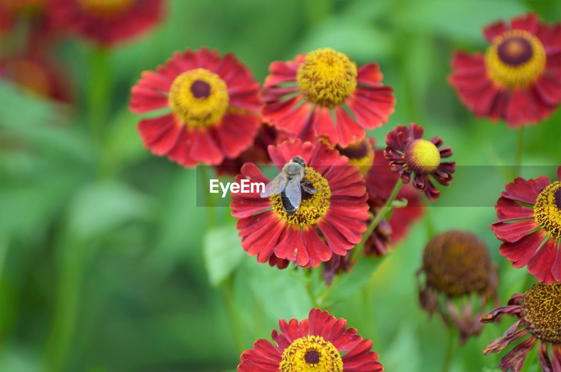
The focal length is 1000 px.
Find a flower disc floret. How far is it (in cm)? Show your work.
Pixel: (327, 77)
Opposite edges: (296, 74), (356, 80)
Size in pixels = sqrt((356 - 296)^2 + (80 - 74)^2) = 60 px
True size ≈ 1.6 cm
Distance = focal length * true size / size in pixels = 1000 * 1.6 / 60 = 26.7 cm
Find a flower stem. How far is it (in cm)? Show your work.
Pixel: (377, 219)
Opposite edges: (350, 260), (402, 182)
Size in pixels = sqrt((402 - 350)^2 + (260 - 182)^2) = 94 px
True size ≈ 2.3 cm
Distance = focal length * true size / size in pixels = 1000 * 2.3 / 94 = 24.5 cm
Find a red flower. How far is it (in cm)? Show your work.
Pixel: (312, 212)
Opposite edges: (241, 236), (363, 183)
Size in pixels = sqrt((363 - 241)^2 + (236 - 183)^2) = 133 px
True size ≈ 3.2 cm
Distance = focal length * true size / size in pixels = 1000 * 3.2 / 133 = 24.1 cm
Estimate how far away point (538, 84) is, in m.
0.324
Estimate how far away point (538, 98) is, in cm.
32.1
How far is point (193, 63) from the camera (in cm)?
29.9
